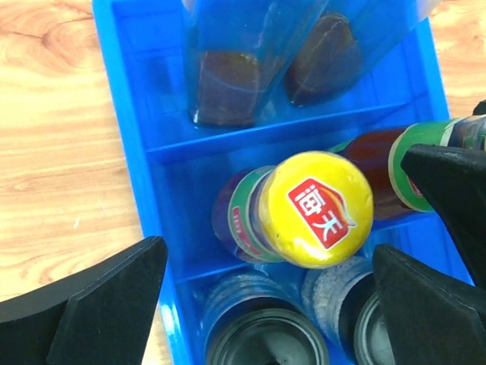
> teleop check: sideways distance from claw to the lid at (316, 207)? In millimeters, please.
Right by 14 millimeters.
